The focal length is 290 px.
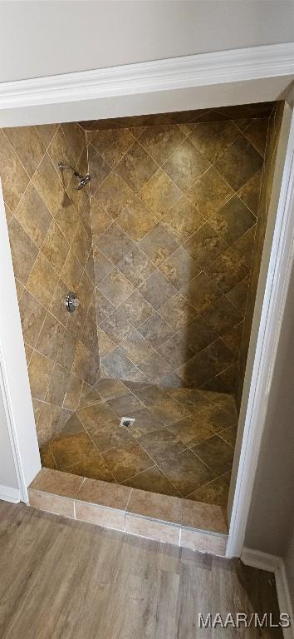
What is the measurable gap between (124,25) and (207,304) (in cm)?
187

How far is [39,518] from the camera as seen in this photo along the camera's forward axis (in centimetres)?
161

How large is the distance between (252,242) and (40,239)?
1.50 meters

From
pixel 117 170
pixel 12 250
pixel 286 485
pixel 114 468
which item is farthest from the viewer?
pixel 117 170

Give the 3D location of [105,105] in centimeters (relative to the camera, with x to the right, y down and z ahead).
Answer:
(-14, -71, 97)

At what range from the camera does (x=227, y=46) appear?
755 mm

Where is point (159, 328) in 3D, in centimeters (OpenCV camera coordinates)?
(11, 8, 256)

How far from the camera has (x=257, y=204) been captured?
2.10 metres

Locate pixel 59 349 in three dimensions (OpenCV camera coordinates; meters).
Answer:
(-0.63, 0.21, 2.11)

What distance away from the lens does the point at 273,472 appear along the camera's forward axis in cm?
121

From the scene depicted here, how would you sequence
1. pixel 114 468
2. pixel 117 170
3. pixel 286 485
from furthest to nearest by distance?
pixel 117 170 → pixel 114 468 → pixel 286 485

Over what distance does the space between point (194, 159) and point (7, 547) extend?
261 centimetres

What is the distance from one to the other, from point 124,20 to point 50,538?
6.76 feet

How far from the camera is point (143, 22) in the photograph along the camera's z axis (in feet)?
2.27

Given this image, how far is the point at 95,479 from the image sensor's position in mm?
1714

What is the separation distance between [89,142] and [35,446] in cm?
220

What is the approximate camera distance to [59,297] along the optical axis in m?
2.07

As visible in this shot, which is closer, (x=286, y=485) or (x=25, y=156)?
(x=286, y=485)

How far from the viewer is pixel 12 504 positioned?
1678 millimetres

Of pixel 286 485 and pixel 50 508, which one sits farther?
pixel 50 508

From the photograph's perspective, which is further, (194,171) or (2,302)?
(194,171)

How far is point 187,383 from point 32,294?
5.17 feet

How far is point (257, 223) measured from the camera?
2.12 metres
